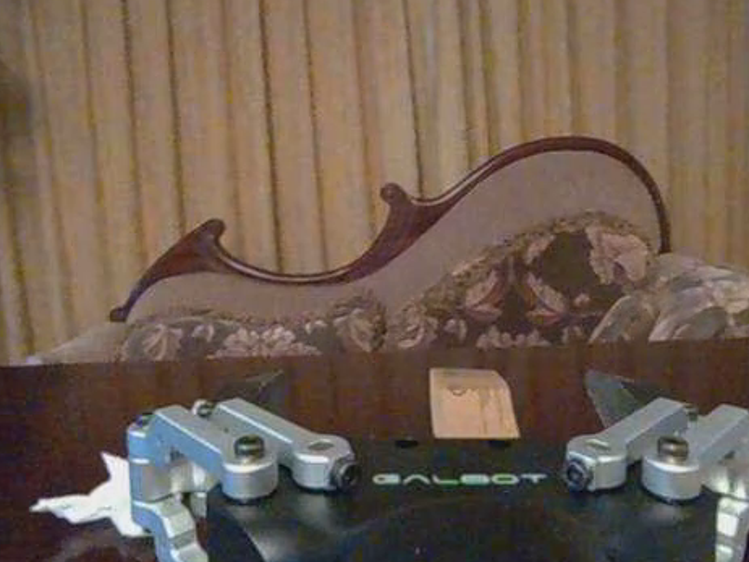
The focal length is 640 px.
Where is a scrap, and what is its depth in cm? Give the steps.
Pixel: (474, 404)
Edges: (429, 404), (513, 404)
Size in the image = 513 − 429 = 84 px
Physical size ≈ 6.5 cm
Depth = focal length × physical size / size in the image = 640 × 6.5 / 84 = 49.5 cm
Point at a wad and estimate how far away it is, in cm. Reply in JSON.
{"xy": [94, 499], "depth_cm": 41.6}
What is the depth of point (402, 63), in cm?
234.5
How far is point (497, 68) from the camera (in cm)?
236.0
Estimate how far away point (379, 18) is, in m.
2.34
